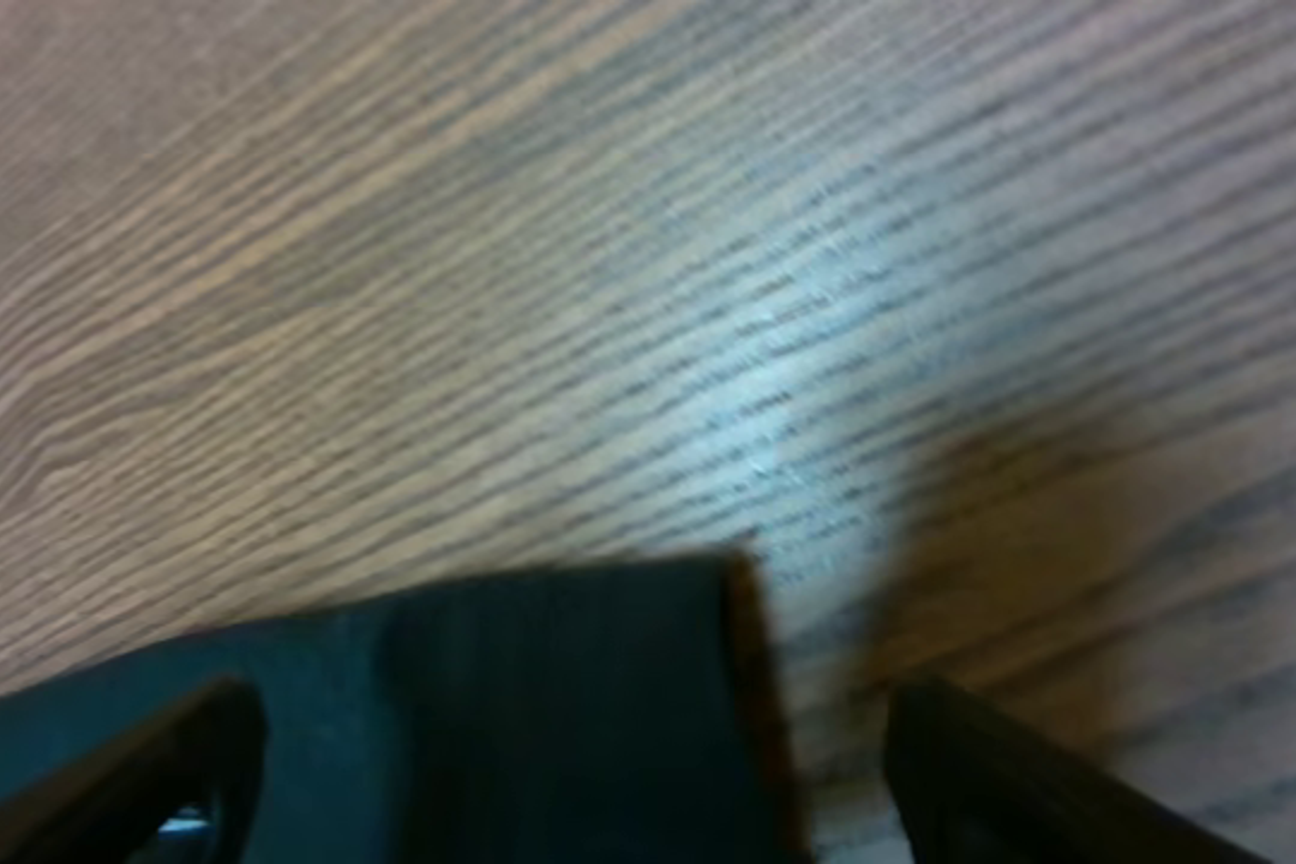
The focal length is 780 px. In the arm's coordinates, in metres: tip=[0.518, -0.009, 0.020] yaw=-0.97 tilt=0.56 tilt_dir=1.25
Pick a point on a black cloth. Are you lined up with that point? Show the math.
Black cloth: pixel (502, 706)
Where the gripper would land: (633, 659)
Offset right in the image ≈ -0.023 m
Offset up in the image ≈ -0.010 m
Image right, in the arm's axes = (cos(yaw), sin(yaw)) = (cos(-0.97), sin(-0.97)) = (0.565, -0.825)
Image up, in the arm's axes = (-sin(yaw), cos(yaw)) = (0.825, 0.565)
Move = offset right · image right + offset up · image up = -0.023 · (0.565, -0.825) + (-0.010) · (0.825, 0.565) = (-0.021, 0.013) m
Target = tip + move = (0.518, -0.009) + (-0.021, 0.013) = (0.497, 0.004) m
Distance to move = √((-0.021)² + 0.013²) = 0.025 m
Lined up (within 0.02 m)? 0.025 ≥ 0.02, so no
